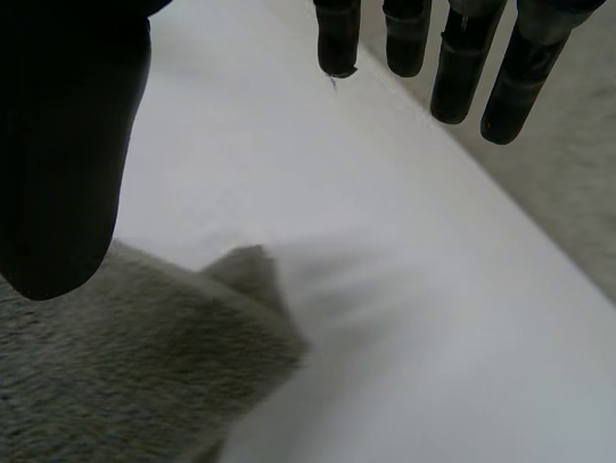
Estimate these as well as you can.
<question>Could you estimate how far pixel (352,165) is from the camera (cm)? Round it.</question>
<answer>48 centimeters</answer>
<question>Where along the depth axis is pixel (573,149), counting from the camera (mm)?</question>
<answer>499 millimeters</answer>
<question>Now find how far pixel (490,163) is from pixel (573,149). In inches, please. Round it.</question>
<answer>4 inches</answer>
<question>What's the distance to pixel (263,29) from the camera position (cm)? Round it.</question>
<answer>60 centimeters</answer>
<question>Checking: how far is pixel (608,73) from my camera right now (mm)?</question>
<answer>466 millimeters</answer>
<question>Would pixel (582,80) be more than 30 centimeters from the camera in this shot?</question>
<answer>Yes</answer>
